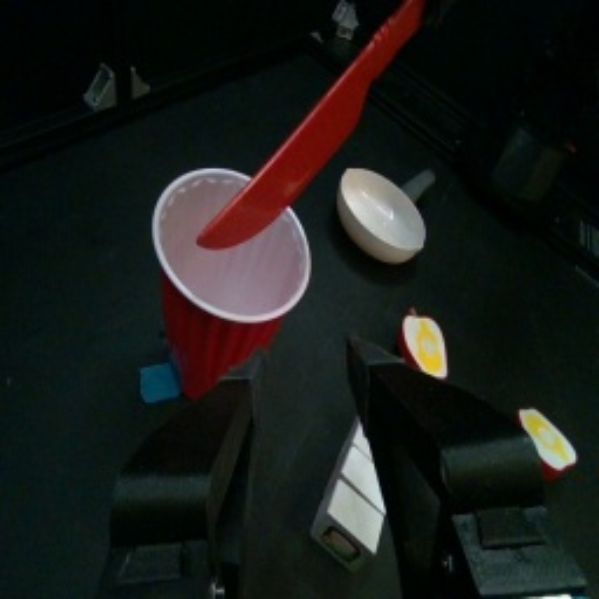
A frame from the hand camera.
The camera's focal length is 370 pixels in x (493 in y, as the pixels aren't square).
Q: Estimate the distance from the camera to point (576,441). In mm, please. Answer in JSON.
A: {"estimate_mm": 430}
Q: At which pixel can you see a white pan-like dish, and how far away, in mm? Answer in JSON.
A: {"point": [382, 211], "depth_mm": 532}
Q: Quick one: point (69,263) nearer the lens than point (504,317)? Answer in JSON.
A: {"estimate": true}
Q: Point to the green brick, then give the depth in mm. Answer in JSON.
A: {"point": null, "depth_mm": null}
